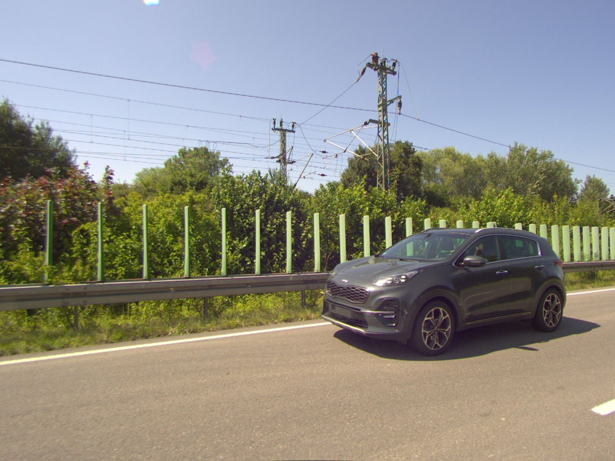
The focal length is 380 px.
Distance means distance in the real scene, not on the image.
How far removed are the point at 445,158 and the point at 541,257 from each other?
6146 cm

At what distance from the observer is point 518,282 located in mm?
5712

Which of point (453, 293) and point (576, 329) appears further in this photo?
point (576, 329)

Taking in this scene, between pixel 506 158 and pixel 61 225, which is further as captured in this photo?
pixel 506 158

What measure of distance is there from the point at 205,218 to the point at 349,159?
41.0 m

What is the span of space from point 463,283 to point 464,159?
69.5 metres

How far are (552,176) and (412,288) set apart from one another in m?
78.4

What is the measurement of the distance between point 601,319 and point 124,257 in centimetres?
975

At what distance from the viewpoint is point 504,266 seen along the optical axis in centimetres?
574

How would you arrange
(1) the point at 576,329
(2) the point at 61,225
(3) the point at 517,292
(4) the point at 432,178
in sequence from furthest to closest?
(4) the point at 432,178
(2) the point at 61,225
(1) the point at 576,329
(3) the point at 517,292

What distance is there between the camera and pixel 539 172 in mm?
64716

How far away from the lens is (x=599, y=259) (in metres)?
13.3

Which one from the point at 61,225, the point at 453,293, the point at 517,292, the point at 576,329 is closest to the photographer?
the point at 453,293

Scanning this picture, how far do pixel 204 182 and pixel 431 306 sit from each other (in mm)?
34035

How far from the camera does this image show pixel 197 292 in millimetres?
6473

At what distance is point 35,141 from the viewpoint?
3314 centimetres

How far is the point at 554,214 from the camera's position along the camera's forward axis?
2004 centimetres

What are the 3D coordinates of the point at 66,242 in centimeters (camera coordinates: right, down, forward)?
(-525, 26, 837)

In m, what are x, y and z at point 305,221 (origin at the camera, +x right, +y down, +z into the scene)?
(-0.06, -0.31, 13.31)

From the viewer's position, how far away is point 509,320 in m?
6.67

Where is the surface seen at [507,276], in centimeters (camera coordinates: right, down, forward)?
(300, 66, 558)

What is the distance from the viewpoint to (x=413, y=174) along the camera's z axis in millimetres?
50678

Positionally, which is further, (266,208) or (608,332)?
(266,208)
